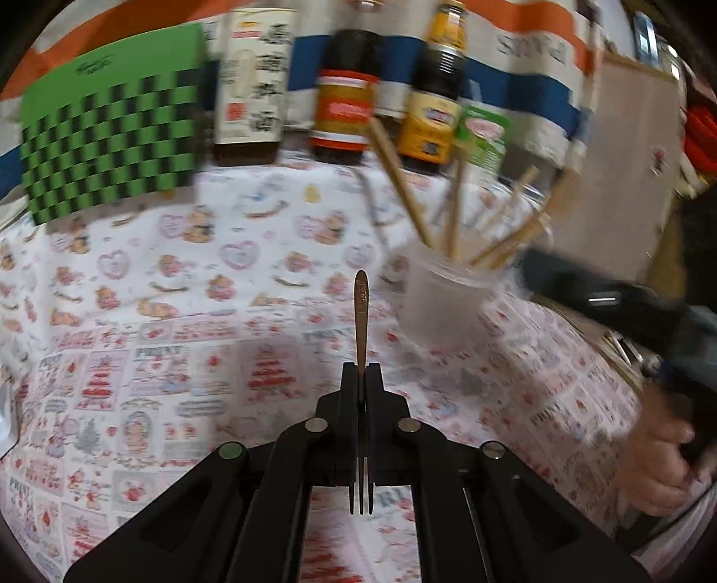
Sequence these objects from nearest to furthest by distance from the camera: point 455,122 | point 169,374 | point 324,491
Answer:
1. point 324,491
2. point 169,374
3. point 455,122

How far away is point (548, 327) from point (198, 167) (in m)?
0.476

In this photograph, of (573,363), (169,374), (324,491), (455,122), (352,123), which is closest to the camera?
(324,491)

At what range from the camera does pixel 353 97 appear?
0.213 metres

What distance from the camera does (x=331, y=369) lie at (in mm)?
236

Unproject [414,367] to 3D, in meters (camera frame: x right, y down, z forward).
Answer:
(0.055, 0.064, 0.252)

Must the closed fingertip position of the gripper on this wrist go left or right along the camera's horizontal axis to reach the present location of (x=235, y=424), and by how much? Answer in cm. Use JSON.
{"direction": "left", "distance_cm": 9.1}

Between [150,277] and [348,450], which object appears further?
[150,277]

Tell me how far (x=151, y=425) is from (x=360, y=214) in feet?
0.902

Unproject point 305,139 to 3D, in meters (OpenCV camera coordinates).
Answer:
(-0.056, -0.177, 0.264)

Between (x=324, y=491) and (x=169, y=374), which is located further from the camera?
(x=169, y=374)

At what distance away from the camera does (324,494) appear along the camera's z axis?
0.481ft

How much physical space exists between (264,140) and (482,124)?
0.876 feet

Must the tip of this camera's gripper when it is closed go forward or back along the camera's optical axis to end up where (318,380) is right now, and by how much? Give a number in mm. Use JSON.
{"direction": "forward", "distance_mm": 94}

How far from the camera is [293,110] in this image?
23.4cm

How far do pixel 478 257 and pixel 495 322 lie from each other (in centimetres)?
11.6

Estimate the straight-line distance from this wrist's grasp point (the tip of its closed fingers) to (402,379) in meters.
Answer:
0.122

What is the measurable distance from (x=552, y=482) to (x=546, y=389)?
11.4cm

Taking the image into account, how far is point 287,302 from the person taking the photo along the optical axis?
30.1 centimetres

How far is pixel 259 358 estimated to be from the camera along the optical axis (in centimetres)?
23.2

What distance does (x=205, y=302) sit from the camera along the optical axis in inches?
10.16

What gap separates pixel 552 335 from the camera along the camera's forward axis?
0.326 meters

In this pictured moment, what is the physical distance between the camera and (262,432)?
176 millimetres

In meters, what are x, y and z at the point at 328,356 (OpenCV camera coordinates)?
(-0.026, 0.052, 0.248)

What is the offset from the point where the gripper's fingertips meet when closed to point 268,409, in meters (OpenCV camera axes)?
(-0.068, 0.050, 0.063)

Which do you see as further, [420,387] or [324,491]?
[420,387]

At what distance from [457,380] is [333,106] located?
292mm
